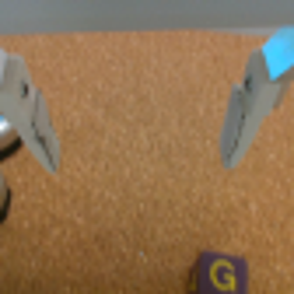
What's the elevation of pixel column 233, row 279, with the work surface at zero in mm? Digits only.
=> 36
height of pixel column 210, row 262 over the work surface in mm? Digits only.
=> 36
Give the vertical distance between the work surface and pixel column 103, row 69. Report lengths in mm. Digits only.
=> 0
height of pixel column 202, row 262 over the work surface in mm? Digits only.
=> 36
